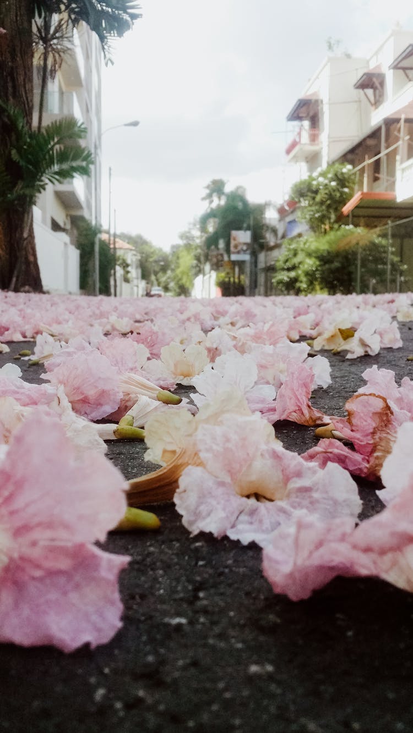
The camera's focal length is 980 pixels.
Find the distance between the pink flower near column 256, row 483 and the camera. Approximately 0.362 m
